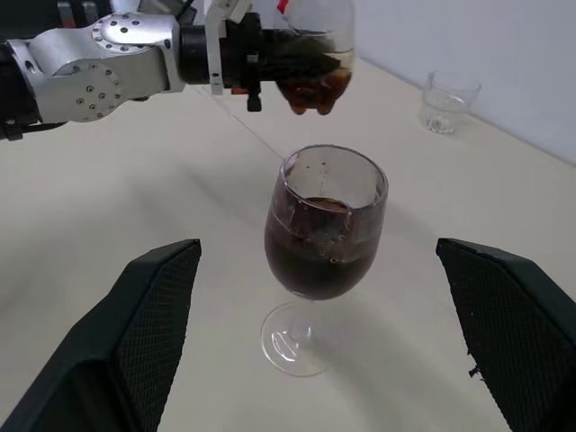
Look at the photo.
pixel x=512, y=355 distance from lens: 7.0 cm
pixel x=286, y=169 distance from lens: 19.8 cm
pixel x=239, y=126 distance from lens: 56.6 cm
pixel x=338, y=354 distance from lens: 30.7 cm
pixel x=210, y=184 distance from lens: 45.9 cm
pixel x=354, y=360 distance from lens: 30.4 cm
